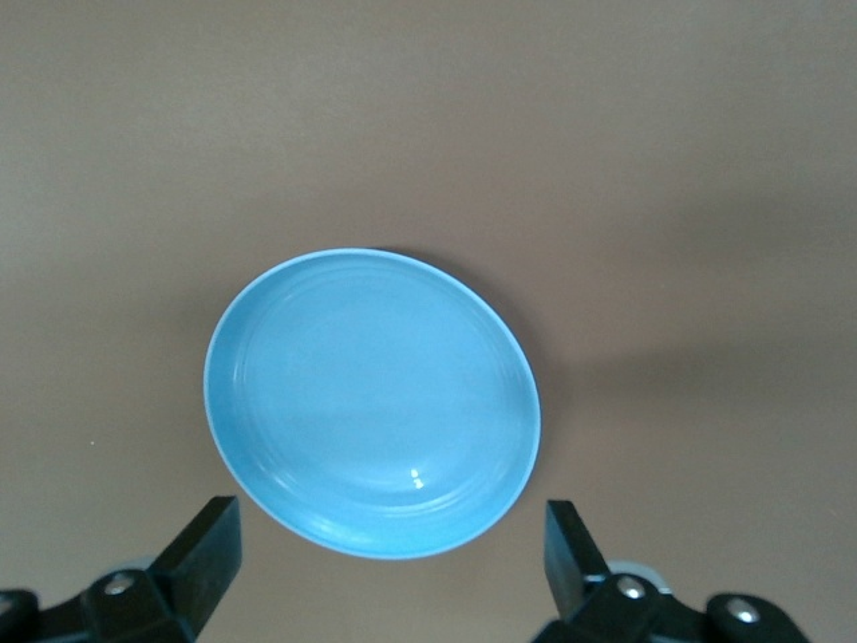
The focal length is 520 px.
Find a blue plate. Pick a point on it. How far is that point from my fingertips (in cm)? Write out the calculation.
Where the fingertips would meet: at (397, 512), depth ≈ 16.4 cm
Blue plate: at (372, 398), depth ≈ 31.7 cm
Ahead = object depth - fingertip depth = 31.7 - 16.4 = 15.3 cm
Right of the fingertips ≈ -2.5 cm
Down from the fingertips ≈ -1.4 cm
Total distance = sqrt(ahead^2 + right^2 + down^2) = sqrt(15.3^2 + (-2.5)^2 + (-1.4)^2) = 15.6 cm
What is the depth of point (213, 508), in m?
0.139
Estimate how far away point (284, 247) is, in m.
0.303
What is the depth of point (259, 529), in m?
0.374
